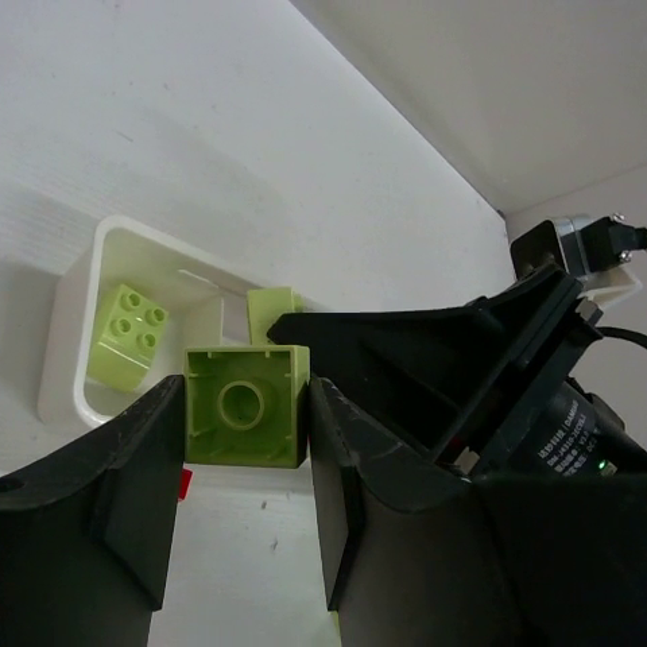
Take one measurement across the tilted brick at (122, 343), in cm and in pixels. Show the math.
Real size: about 5.2 cm
Endpoints: (108, 387), (140, 294)
Size in the image = sqrt((140 - 108)^2 + (387 - 294)^2) = 98 px
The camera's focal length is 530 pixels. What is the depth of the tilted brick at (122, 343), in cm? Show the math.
Distance from the camera = focal length * real size / size in the image = 530 * 5.2 / 98 = 28.1 cm
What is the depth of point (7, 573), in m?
0.051
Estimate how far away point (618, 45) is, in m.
0.607
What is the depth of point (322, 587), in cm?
36.3
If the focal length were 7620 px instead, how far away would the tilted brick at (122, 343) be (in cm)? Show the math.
Distance from the camera = focal length * real size / size in the image = 7620 * 5.2 / 98 = 404.3 cm
